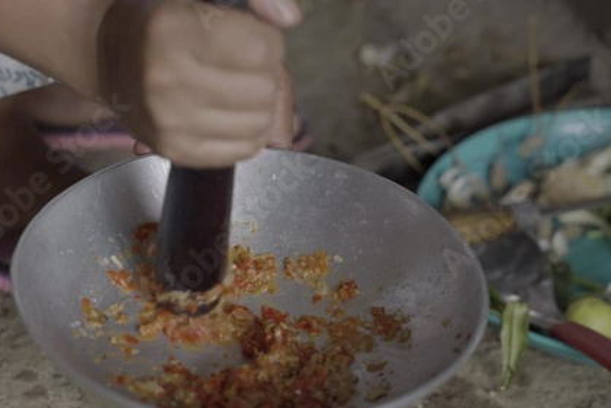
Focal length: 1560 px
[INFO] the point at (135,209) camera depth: 97 centimeters
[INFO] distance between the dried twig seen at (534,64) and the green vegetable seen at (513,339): 43 centimeters
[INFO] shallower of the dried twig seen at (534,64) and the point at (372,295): the point at (372,295)
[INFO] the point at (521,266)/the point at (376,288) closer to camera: the point at (376,288)
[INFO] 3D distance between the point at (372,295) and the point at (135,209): 16 centimeters
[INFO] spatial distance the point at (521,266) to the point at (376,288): 22 centimeters
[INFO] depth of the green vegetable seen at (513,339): 104 centimeters
